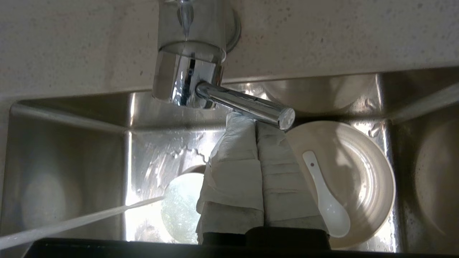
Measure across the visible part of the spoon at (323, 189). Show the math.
Physical size ≈ 14.1 cm
Edges: (307, 151), (343, 236)
Size in the image = √((343 − 307)² + (236 − 151)²) = 92 px
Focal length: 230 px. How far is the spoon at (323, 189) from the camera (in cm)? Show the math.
Distance = focal length × physical size ÷ size in the image = 230 × 14.1 ÷ 92 = 35.2 cm
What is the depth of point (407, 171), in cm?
34.3
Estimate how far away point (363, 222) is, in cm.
35.2
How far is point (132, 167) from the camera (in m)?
0.461
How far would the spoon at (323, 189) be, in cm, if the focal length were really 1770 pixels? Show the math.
Distance = focal length × physical size ÷ size in the image = 1770 × 14.1 ÷ 92 = 271.3 cm
